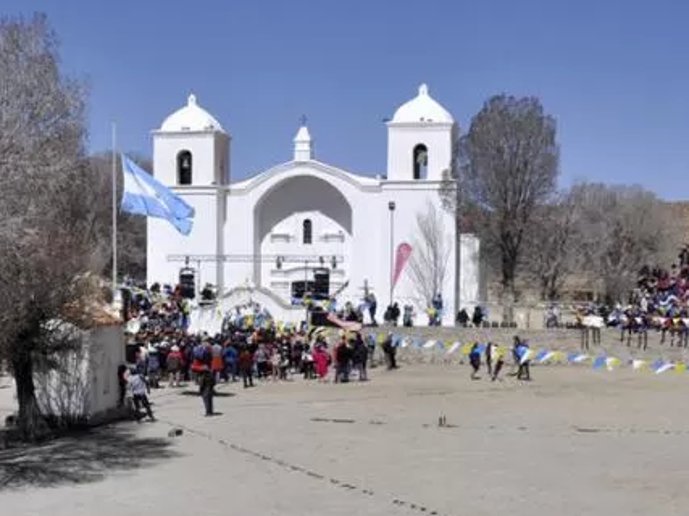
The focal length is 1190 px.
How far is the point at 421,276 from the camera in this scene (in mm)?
54121

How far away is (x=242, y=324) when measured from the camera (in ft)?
134

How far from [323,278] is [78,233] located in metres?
34.8

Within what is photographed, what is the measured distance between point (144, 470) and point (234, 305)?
24.6 meters

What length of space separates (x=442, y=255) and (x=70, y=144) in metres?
38.1

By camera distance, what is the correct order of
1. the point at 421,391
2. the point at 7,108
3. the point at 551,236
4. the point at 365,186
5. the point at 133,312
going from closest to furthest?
the point at 7,108, the point at 421,391, the point at 133,312, the point at 365,186, the point at 551,236

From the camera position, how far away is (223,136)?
5843 centimetres

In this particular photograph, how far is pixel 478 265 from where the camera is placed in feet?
187

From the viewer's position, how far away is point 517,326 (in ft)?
159

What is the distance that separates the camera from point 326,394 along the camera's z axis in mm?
29745

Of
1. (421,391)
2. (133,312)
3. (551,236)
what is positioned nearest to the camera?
(421,391)

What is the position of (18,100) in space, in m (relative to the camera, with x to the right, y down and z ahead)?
(-4.48, -2.16, 16.21)

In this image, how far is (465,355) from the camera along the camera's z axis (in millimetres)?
40867

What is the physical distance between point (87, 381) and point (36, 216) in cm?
718

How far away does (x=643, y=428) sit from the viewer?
937 inches

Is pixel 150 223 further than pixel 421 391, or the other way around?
pixel 150 223

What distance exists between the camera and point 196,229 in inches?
2211

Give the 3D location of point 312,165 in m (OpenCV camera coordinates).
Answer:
(-1.53, -4.39, 56.12)

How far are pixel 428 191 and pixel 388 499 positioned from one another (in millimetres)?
39429

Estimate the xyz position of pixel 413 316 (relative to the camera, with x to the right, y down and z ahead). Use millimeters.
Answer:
(3114, 2641, 53555)

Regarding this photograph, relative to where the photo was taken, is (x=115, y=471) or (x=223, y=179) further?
(x=223, y=179)

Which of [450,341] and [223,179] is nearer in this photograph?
[450,341]

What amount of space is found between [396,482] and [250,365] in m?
14.3
